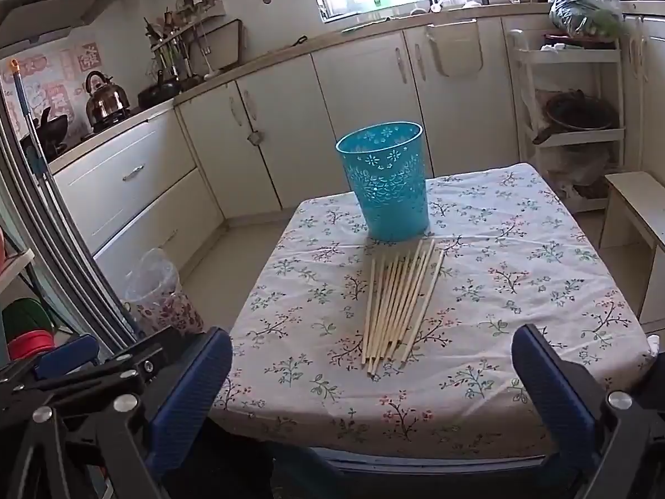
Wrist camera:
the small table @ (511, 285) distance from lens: 38.8 cm
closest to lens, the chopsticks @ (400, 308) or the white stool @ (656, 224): The chopsticks
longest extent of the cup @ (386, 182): 19.6 cm
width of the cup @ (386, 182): 10.7 cm
